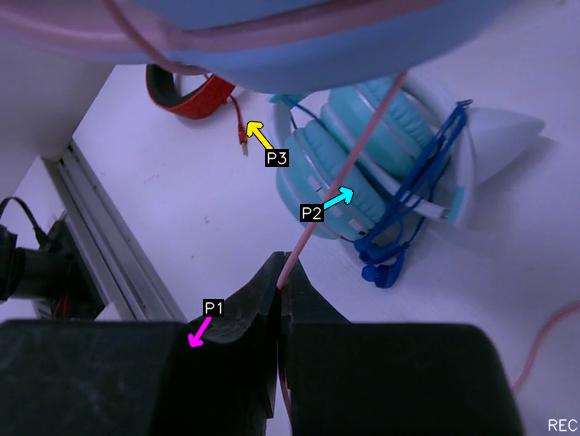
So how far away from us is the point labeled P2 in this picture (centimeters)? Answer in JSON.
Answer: {"value_cm": 21.2}
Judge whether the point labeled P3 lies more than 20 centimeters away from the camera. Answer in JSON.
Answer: {"value": true}
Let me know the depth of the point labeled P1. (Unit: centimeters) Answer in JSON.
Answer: {"value_cm": 3.6}
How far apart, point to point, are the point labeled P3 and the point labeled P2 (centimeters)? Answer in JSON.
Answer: {"value_cm": 19.7}
